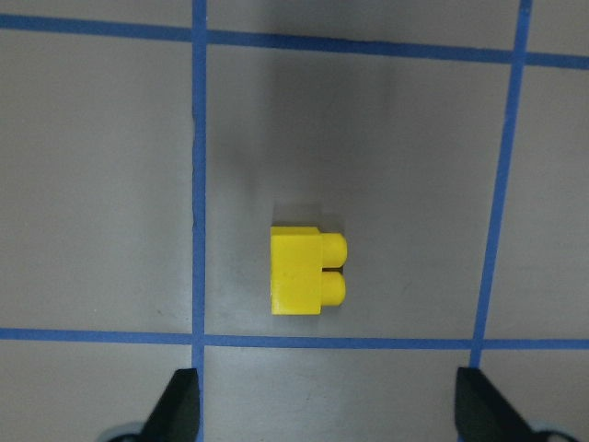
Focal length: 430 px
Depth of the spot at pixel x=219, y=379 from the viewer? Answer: 0.325 m
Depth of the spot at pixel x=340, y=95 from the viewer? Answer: 0.285 m
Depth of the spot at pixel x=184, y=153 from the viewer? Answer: 0.287 m
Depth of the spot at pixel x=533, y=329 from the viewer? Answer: 0.336 m
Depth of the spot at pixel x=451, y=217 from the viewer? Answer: 0.309 m
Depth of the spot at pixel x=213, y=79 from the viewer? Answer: 0.278 m
